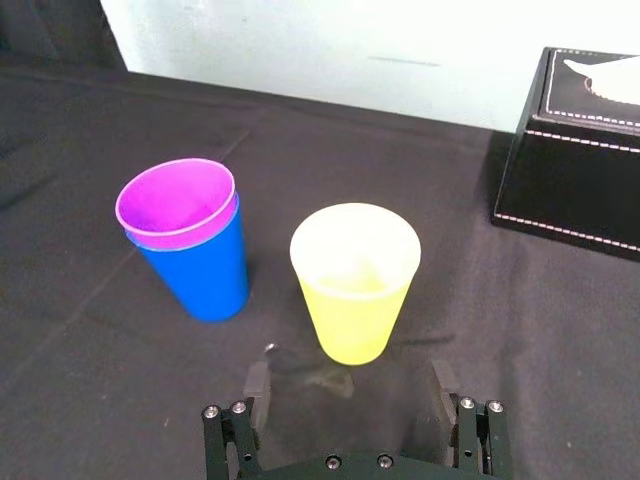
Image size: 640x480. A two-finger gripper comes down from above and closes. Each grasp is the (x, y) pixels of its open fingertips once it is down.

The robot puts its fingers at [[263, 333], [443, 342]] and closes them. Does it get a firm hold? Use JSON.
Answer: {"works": false, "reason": "slips"}

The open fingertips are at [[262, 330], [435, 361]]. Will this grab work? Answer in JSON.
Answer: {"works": false, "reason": "slips"}

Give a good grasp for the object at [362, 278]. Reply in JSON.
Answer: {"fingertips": [[276, 280], [433, 285]]}

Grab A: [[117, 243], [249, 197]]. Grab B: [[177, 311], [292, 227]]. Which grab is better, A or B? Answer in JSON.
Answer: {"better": "A", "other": "slips"}

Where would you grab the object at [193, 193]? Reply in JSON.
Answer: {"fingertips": [[117, 258], [259, 207]]}

